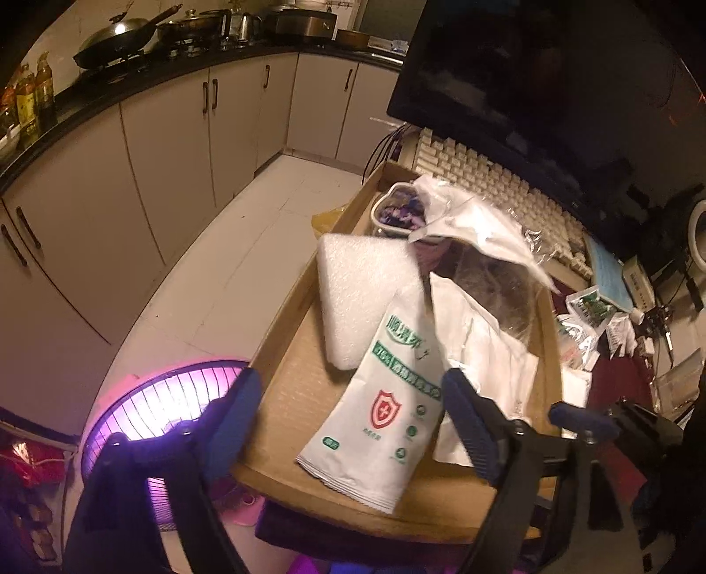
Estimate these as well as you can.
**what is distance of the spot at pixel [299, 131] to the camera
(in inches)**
Maybe 55.5 inches.

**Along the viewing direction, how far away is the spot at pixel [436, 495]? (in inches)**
Its depth is about 5.0 inches.

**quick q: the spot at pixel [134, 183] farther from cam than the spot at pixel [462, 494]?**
Yes.

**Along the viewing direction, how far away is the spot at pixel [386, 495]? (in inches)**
The camera is 4.7 inches from the spot at pixel [386, 495].

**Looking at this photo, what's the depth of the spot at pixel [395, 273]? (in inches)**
Its depth is about 6.7 inches.

